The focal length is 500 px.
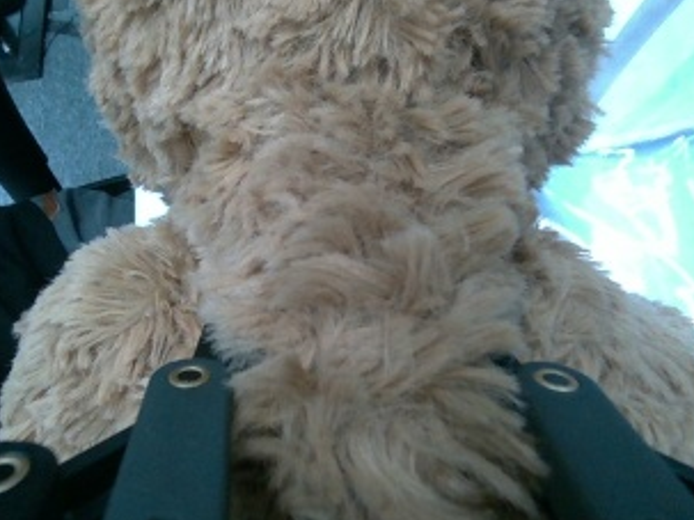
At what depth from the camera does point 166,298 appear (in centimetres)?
10.1

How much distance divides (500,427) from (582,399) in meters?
0.01

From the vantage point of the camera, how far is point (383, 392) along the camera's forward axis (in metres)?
0.07

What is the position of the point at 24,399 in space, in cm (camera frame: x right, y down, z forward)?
(-6.2, 2.7, 8.9)

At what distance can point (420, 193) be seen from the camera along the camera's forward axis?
0.282ft

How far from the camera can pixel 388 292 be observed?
8.1 cm

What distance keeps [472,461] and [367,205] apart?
41mm

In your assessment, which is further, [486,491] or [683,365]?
[683,365]

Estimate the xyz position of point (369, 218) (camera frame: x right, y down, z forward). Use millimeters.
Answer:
(4, -7, 83)

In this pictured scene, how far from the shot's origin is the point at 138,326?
9.6 centimetres

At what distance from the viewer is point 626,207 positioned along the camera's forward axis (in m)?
0.29

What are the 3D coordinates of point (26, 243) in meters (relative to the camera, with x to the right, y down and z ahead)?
(-0.260, -0.013, 0.375)

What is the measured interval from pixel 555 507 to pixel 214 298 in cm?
5.8

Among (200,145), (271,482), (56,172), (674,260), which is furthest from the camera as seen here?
(56,172)

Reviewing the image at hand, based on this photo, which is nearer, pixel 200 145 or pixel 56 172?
pixel 200 145

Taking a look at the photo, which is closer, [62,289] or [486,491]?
[486,491]

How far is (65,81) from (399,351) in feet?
4.43

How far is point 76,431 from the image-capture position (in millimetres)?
86

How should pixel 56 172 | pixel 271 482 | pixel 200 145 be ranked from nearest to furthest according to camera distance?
pixel 271 482 → pixel 200 145 → pixel 56 172

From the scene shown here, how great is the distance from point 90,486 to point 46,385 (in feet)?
0.12

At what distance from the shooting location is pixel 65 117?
111.0 cm

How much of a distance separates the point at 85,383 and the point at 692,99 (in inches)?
13.85

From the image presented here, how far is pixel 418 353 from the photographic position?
0.256 ft
